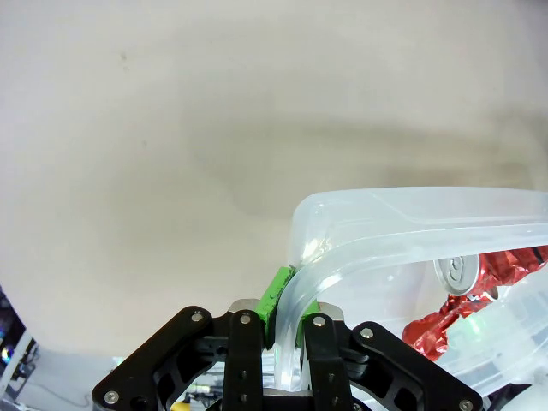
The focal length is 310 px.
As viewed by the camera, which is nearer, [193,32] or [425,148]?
[193,32]

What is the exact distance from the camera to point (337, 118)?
29.6 cm

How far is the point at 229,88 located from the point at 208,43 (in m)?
0.05

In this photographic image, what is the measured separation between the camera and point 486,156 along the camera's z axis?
12.87 inches

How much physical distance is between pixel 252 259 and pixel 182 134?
0.16m

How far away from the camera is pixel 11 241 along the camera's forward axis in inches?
12.77

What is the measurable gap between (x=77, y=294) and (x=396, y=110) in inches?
18.58

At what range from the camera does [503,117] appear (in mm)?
305

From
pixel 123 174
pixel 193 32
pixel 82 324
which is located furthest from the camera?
pixel 82 324

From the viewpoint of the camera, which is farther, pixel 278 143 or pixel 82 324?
pixel 82 324

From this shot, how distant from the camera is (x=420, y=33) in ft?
0.85

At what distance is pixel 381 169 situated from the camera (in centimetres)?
32.4

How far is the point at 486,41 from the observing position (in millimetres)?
261

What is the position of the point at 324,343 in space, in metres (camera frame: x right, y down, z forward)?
(0.017, 0.046, 0.099)

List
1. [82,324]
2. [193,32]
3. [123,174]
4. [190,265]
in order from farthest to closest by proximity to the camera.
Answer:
[82,324] > [190,265] > [123,174] > [193,32]

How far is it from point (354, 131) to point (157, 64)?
0.21 metres

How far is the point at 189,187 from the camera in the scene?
31.6 centimetres

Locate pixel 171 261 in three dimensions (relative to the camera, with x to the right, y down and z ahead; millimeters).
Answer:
(-123, 62, 355)

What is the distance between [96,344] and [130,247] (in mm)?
229

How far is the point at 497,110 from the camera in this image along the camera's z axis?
0.985 feet

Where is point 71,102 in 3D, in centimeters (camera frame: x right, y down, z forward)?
(-21.1, -11.2, 26.2)

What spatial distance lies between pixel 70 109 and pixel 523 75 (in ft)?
1.77

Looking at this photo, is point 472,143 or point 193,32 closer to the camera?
point 193,32
